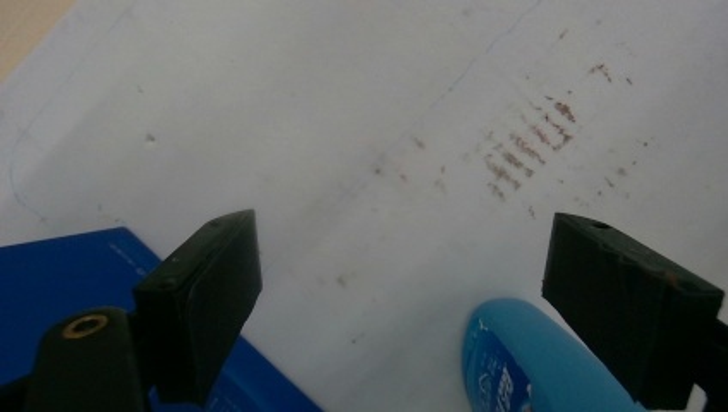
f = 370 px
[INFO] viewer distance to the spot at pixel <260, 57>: 23.7 cm
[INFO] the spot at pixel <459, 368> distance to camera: 25.3 cm
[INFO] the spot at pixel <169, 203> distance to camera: 24.6 cm
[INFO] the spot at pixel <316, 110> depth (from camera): 23.9 cm
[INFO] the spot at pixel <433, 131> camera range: 23.8 cm
